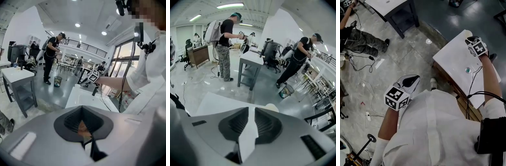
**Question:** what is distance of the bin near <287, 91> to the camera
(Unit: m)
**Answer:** About 0.90 m from the camera.

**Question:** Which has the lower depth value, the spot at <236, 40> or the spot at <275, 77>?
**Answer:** The spot at <275, 77> sits closer.

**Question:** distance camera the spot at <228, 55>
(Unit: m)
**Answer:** Around 0.99 m.

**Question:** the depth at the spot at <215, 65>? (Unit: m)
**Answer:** The camera is 1.66 m from the spot at <215, 65>.

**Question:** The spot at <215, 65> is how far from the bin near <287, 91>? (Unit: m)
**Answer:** The distance is about 2.53 m.

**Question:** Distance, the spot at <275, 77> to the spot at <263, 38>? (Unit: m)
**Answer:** Around 2.07 m, point to point.

